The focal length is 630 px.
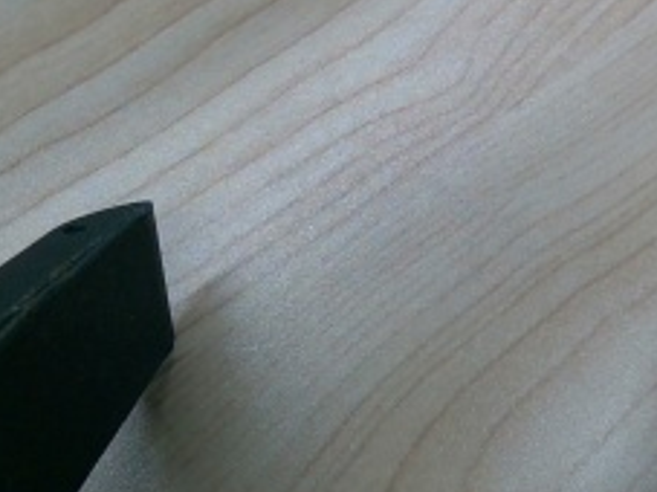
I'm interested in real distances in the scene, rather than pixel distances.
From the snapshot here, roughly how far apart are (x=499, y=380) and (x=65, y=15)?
7.4cm

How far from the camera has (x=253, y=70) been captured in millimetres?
83

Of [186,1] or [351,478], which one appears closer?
[351,478]

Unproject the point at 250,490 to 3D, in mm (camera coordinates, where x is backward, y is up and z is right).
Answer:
(-65, -24, -7)

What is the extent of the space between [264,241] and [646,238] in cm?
4.4

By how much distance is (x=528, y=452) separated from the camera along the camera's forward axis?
63mm

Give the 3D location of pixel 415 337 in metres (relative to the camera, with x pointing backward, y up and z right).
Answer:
(-0.068, -0.010, 0.010)

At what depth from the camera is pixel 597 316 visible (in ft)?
0.218

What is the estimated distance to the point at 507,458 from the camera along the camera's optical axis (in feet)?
0.206

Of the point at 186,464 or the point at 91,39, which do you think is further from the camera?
the point at 91,39

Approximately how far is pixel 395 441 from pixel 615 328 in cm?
2.7

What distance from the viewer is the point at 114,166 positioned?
8.0cm

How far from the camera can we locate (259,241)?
0.243ft

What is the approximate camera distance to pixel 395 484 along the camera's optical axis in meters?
0.063

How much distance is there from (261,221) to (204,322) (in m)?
0.013

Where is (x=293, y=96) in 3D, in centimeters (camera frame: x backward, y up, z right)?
(-8.1, 1.9, -0.4)

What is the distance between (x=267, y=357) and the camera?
6.9 centimetres

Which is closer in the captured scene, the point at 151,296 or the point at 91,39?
the point at 151,296

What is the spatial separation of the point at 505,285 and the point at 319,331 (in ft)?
0.069

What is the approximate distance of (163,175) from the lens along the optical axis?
0.259 ft
